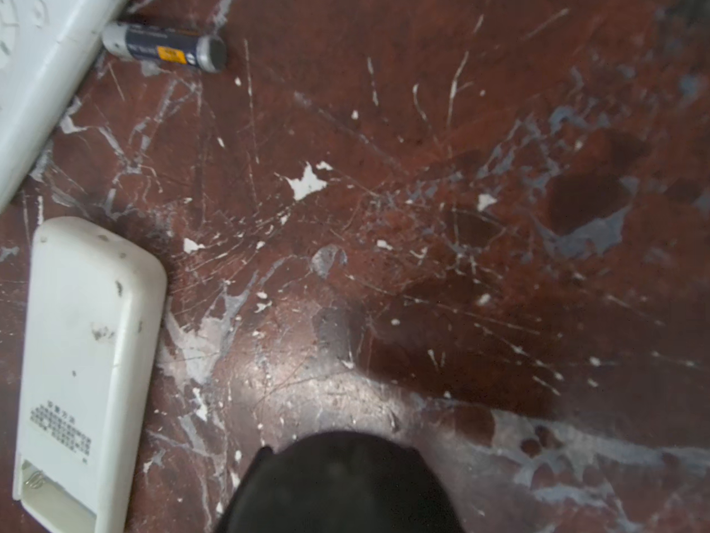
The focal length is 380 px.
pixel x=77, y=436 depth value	14.2 centimeters.
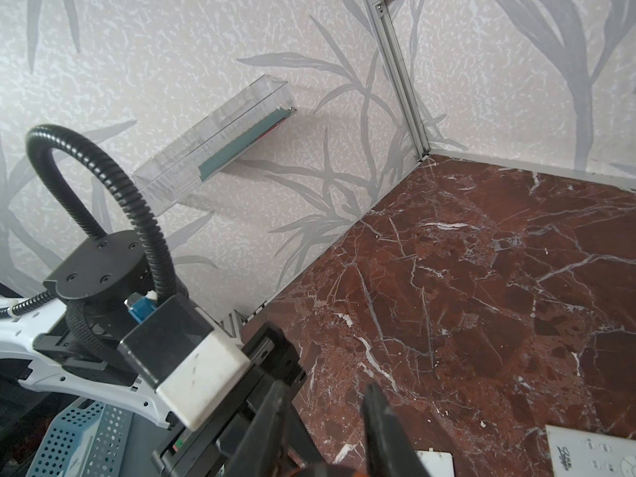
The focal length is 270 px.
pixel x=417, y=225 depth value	61.6 centimeters.
